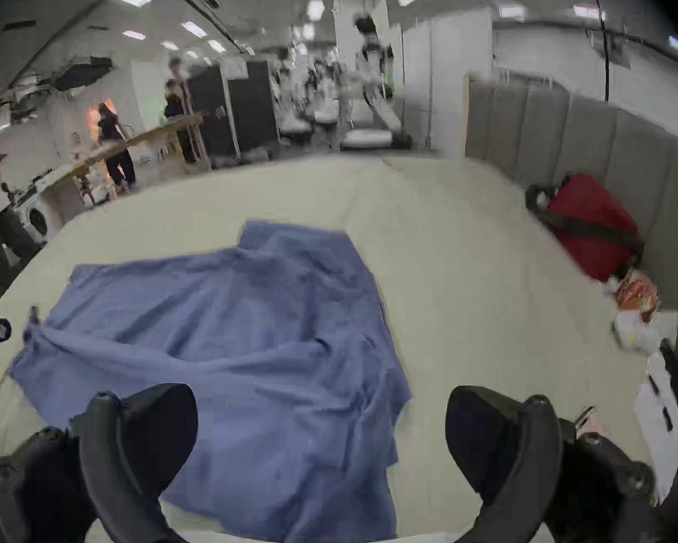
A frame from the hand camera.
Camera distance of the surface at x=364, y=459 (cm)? 15 cm.
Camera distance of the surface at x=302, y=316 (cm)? 26 cm.
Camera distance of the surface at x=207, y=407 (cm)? 18 cm.
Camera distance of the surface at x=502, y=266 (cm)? 33 cm.
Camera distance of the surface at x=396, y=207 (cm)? 48 cm.
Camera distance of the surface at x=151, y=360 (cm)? 21 cm.
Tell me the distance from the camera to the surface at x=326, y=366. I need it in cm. 22 cm.
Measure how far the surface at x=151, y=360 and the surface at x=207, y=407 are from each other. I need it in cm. 10 cm.
